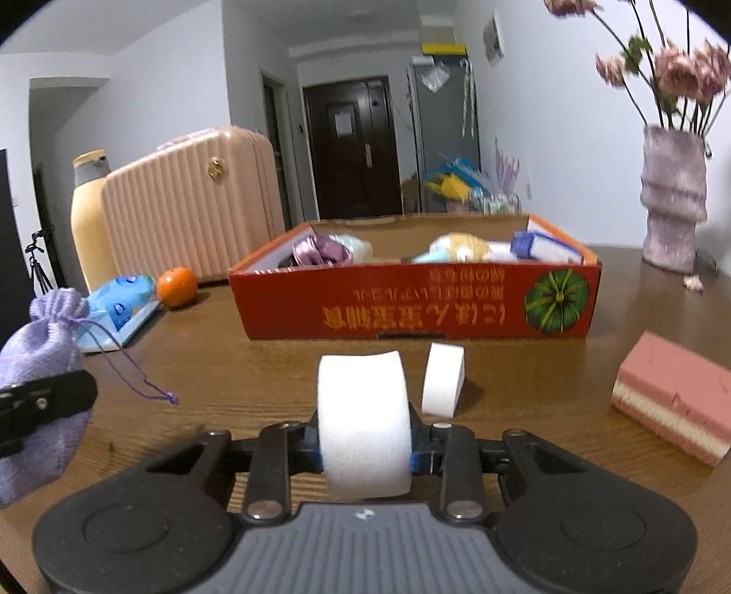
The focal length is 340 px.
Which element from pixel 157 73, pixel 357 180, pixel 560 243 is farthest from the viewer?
pixel 357 180

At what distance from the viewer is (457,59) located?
2.192 metres

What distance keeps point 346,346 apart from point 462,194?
92.15 inches

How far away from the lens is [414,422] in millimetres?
110

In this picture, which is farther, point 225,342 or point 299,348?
point 225,342

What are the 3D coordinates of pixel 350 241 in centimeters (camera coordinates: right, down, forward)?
(-2.0, -11.1, 41.8)

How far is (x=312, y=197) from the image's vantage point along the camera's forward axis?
4429 mm

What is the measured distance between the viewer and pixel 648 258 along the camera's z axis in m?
0.427

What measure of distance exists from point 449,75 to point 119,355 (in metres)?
3.087

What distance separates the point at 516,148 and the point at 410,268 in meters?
1.940

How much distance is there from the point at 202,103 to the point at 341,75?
244.2 centimetres

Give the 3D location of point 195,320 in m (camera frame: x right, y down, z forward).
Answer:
(-0.213, -0.011, 0.386)

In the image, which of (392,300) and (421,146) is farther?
(421,146)

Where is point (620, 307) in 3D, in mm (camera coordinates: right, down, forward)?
(285, -25, 303)

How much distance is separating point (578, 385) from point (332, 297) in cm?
20.6

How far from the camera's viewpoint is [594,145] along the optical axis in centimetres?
86.1

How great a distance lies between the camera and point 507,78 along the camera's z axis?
4.890ft

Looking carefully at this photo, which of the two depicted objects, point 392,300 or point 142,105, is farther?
point 142,105

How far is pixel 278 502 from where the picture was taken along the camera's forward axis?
2.34 inches

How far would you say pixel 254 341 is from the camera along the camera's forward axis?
0.321 m

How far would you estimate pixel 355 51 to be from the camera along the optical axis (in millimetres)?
3417

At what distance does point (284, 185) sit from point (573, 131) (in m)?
3.260

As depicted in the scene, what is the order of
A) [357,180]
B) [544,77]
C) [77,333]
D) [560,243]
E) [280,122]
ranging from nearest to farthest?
[560,243], [77,333], [544,77], [280,122], [357,180]
